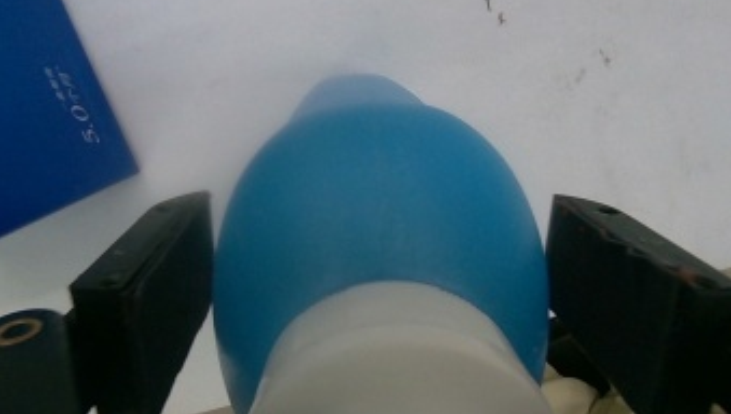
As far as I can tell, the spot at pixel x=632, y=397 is eight centimetres from the camera.
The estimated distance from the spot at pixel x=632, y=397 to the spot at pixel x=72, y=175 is eighteen centimetres.
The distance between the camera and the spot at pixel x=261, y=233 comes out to seven centimetres.
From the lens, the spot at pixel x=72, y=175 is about seventeen centimetres away.
